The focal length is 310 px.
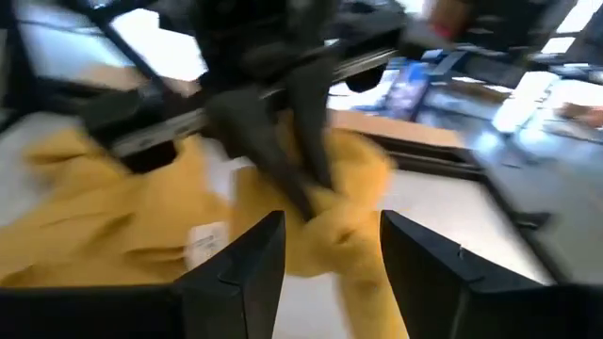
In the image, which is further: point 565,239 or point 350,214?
point 565,239

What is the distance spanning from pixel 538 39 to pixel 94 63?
2.483m

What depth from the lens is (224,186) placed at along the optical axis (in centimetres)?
39.2

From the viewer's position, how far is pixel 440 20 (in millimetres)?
1878

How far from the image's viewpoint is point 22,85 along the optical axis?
38.1cm

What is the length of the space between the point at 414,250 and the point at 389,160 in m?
0.465

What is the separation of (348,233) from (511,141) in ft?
11.759

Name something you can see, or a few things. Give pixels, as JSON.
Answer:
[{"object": "white tag", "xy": [202, 246]}]

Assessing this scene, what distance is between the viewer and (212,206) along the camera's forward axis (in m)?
0.319

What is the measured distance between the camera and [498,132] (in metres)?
3.159

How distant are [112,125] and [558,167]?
3.711 m

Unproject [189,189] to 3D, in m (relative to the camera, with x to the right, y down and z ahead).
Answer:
(-0.122, 0.020, 0.317)

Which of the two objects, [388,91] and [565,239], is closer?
[565,239]

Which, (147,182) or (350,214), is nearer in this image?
(350,214)

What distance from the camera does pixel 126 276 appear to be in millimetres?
256

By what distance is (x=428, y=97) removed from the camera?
2.589 meters

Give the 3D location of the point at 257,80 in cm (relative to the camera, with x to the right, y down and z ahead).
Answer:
(-2.5, -4.6, 15.4)

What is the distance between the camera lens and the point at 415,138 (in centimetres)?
60.9
